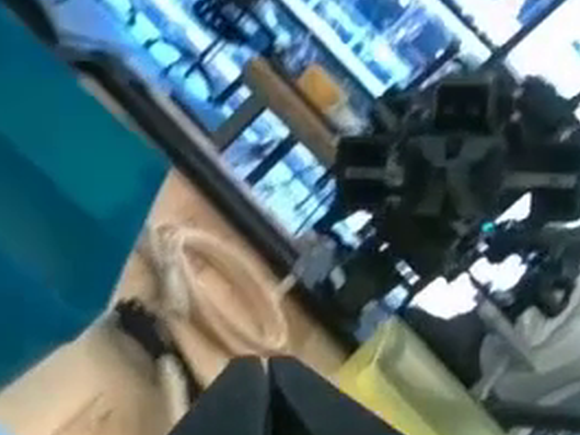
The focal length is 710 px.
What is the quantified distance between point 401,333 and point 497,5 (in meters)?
4.303

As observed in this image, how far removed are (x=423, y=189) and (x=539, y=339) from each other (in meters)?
2.003

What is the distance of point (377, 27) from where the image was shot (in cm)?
470.5

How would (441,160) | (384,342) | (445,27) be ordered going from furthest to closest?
(445,27), (384,342), (441,160)

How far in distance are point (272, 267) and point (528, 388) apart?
6.376 ft

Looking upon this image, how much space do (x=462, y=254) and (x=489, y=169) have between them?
18.4 cm

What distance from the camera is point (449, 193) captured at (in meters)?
0.555

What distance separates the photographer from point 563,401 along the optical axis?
2.355 meters

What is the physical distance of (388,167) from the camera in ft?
1.982

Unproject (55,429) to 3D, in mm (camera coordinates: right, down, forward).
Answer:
(-111, 100, 318)

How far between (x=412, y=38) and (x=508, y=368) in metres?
2.748

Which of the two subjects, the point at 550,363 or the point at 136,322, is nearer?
the point at 136,322

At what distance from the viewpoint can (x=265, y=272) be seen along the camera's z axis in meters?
0.738

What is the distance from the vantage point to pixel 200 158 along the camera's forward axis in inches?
32.49

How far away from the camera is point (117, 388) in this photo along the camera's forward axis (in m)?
0.381

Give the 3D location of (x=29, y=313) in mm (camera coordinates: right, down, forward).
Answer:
(-105, 39, 274)

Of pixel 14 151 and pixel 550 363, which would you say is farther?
pixel 550 363

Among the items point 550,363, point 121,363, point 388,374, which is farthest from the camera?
point 550,363

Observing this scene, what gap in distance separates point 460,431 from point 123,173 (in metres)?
0.430

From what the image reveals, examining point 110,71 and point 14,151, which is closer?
point 14,151

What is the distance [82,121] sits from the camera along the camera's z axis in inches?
19.59

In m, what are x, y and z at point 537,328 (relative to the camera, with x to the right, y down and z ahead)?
(0.795, 0.368, 2.391)

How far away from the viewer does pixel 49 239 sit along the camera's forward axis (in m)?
0.438
